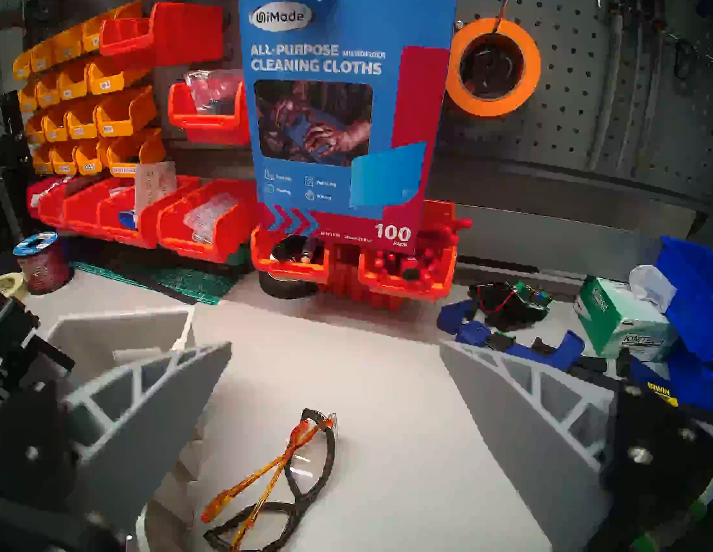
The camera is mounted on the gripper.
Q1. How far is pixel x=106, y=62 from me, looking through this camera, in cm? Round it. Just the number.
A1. 42

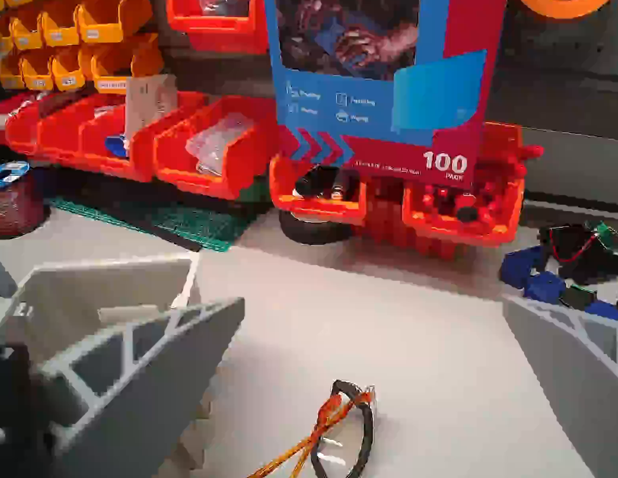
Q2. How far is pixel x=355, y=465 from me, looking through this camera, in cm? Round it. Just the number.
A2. 28

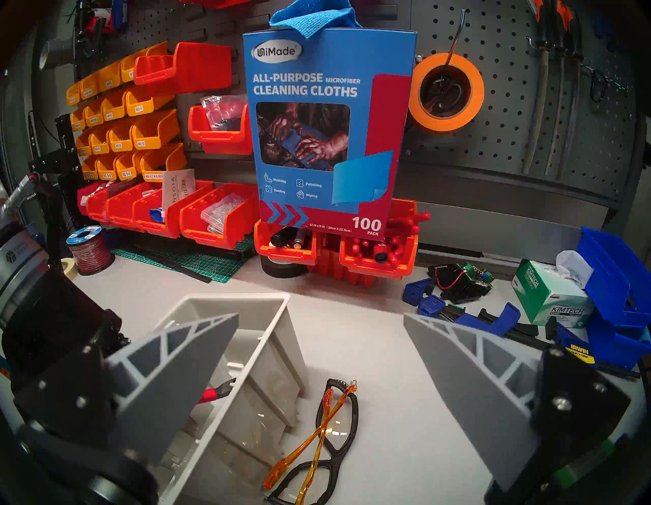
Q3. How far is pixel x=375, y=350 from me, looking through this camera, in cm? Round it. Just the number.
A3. 36

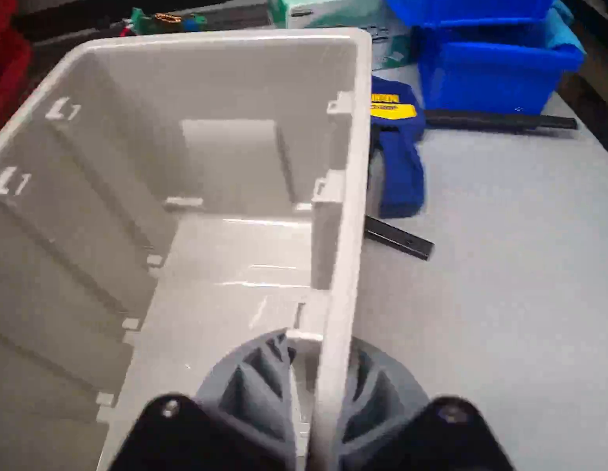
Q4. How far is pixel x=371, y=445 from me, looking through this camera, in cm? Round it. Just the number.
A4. 7

